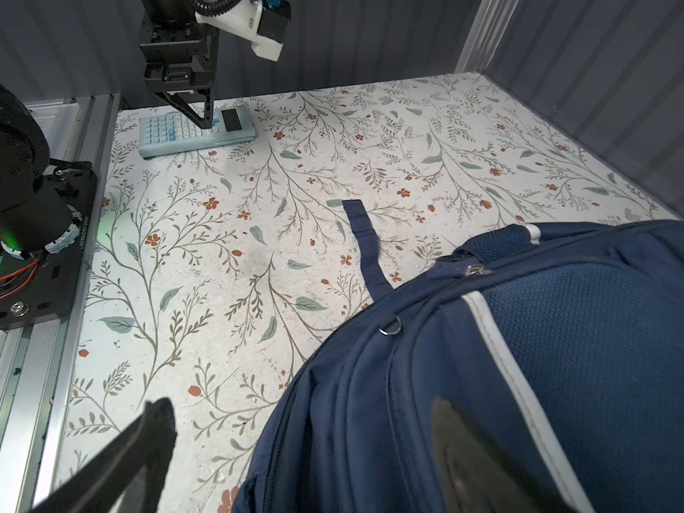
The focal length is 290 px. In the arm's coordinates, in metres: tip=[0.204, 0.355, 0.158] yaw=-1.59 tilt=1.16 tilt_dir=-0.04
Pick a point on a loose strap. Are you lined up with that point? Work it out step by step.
Loose strap: pixel (363, 239)
Spot straight below the gripper: (295, 446)
Gap right in the picture: about 0.072 m
Gap up in the picture: about 0.186 m
Picture right, in the arm's axes = (cos(yaw), sin(yaw)) = (cos(-1.59), sin(-1.59)) = (-0.019, -1.000)
Picture up, in the arm's axes = (-sin(yaw), cos(yaw)) = (1.000, -0.019)
Move = gap right * picture right + gap up * picture up = 0.072 * (-0.019, -1.000) + 0.186 * (1.000, -0.019) = (0.185, -0.076) m
New position = tip + move = (0.204, 0.355) + (0.185, -0.076) = (0.389, 0.279) m
Distance to move = sqrt(0.185^2 + (-0.076)^2) = 0.200 m
Lined up (within 0.02 m)? 0.200 >= 0.02, so no
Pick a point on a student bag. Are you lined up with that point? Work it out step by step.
Student bag: pixel (577, 355)
Spot straight below the gripper: (295, 446)
Gap right in the picture: about 0.138 m
Gap up in the picture: about 0.031 m
Picture right, in the arm's axes = (cos(yaw), sin(yaw)) = (cos(-1.59), sin(-1.59)) = (-0.019, -1.000)
Picture up, in the arm's axes = (-sin(yaw), cos(yaw)) = (1.000, -0.019)
Move = gap right * picture right + gap up * picture up = 0.138 * (-0.019, -1.000) + 0.031 * (1.000, -0.019) = (0.028, -0.139) m
New position = tip + move = (0.204, 0.355) + (0.028, -0.139) = (0.232, 0.216) m
Distance to move = sqrt(0.028^2 + (-0.139)^2) = 0.142 m
Lined up (within 0.02 m)? 0.142 >= 0.02, so no
